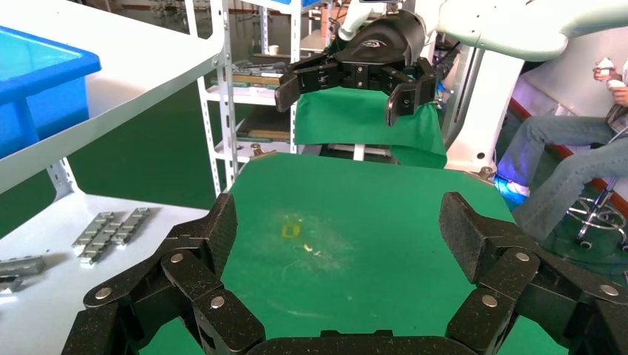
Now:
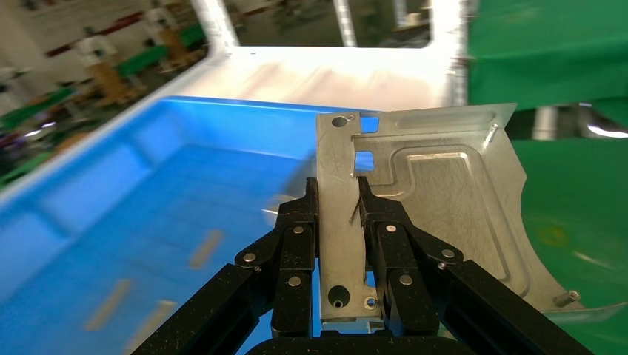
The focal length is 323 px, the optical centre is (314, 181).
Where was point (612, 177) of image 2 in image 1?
[353, 189]
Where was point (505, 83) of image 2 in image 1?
[325, 116]
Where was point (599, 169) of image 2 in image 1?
[347, 183]
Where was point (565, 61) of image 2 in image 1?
[368, 107]
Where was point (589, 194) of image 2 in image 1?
[332, 200]
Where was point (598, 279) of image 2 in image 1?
[307, 265]
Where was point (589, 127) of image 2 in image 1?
hidden
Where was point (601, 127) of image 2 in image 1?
hidden
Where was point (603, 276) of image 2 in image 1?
[312, 262]
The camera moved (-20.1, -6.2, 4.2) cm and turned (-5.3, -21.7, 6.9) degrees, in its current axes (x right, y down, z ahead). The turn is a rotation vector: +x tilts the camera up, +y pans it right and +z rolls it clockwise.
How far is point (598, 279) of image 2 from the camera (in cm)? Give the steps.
Same point in image 1: (307, 265)
Lens distortion: small
Without the rotation = (307, 265) rotated by (5.3, 21.7, -6.9) degrees = (442, 231)
Shift in x = 442 − 598 = -156 px
Pixels from centre = 442 − 314 = 128 px
Depth = (focal length × move right − pixels from centre × move ahead) / shift = (323 × (-20.1) − 128 × 4.2) / (-156) = (-6492.3 − 537.6) / (-156) = -7029.9 / (-156) = 45.1 cm
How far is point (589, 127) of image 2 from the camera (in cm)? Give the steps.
Same point in image 1: hidden, so can't triangulate
Estimated depth ≈ 131.7 cm
